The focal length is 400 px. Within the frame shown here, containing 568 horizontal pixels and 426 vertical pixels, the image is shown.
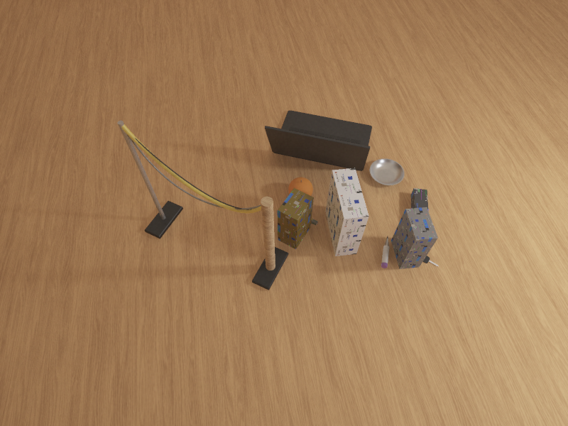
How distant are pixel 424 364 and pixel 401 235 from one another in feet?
1.122

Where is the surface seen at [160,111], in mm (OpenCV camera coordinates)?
(-472, -388, 1536)

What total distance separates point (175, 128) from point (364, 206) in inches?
31.97

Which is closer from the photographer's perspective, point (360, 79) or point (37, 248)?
point (37, 248)

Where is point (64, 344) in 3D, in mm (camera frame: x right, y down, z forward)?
(-575, 345, 1048)

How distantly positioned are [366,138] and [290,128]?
27.8 centimetres

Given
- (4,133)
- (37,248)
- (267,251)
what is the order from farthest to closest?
(4,133)
(37,248)
(267,251)

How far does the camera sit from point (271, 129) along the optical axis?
1220mm

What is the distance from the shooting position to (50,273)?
1.160m

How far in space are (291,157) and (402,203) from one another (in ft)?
1.343

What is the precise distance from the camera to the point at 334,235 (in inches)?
46.31

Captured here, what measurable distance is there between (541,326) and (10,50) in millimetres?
2242

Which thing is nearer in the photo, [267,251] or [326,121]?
[267,251]

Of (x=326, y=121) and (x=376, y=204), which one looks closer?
(x=376, y=204)

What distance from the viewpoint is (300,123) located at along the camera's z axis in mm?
1487

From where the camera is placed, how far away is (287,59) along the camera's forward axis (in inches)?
67.65

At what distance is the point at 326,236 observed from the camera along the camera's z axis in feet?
4.046

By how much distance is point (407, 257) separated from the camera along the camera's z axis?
3.642 feet

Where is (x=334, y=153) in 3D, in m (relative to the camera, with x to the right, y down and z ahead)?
(0.161, -0.190, 1.284)

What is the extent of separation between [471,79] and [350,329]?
1.192m

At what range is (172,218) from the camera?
125.0cm

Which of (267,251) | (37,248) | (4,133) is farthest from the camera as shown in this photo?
(4,133)

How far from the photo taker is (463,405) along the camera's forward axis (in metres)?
0.972
